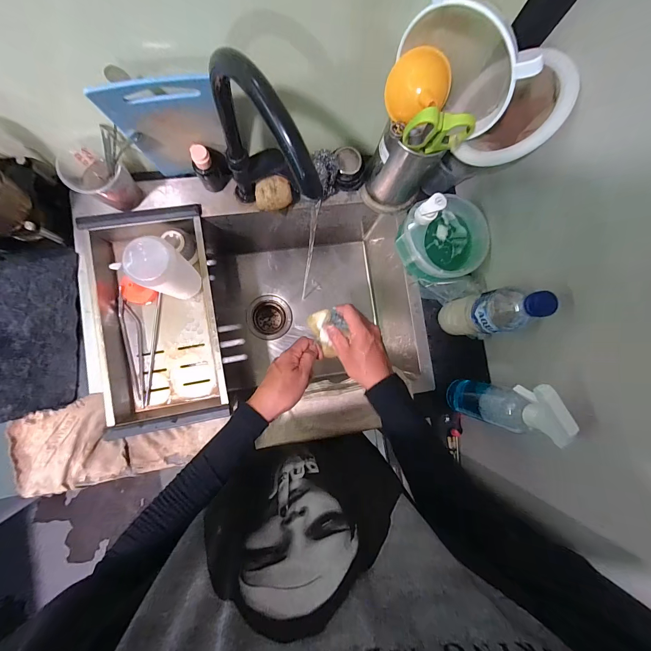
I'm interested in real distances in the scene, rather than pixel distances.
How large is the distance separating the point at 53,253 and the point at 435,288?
67.7cm

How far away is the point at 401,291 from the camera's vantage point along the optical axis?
60.4 centimetres

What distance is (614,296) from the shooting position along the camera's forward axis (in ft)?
1.173

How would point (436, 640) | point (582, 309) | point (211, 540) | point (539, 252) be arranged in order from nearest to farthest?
1. point (436, 640)
2. point (211, 540)
3. point (582, 309)
4. point (539, 252)

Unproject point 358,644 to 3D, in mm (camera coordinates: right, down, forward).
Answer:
(19, 185, 178)

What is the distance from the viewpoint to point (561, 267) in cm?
40.7

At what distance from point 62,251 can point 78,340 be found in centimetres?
15.3

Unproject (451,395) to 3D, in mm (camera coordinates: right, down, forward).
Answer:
(235, 130, 572)

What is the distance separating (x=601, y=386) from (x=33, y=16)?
3.290 ft

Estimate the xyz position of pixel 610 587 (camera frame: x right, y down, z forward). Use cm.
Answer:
(37.1, 34.1, 39.9)

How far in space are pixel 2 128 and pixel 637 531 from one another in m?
0.980

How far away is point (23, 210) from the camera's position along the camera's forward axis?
0.480 metres

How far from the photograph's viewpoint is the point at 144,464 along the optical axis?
1.688 ft

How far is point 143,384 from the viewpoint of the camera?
1.856 feet

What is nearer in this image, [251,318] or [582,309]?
[582,309]

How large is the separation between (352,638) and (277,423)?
0.372m

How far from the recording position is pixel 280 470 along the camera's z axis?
16.17 inches

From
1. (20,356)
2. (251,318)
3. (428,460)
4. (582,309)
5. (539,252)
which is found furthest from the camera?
(251,318)

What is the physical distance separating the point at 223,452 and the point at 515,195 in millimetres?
546

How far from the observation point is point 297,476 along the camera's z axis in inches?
14.85

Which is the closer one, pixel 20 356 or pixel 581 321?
pixel 581 321

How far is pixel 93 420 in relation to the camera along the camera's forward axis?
50.7cm

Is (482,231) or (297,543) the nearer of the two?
(297,543)
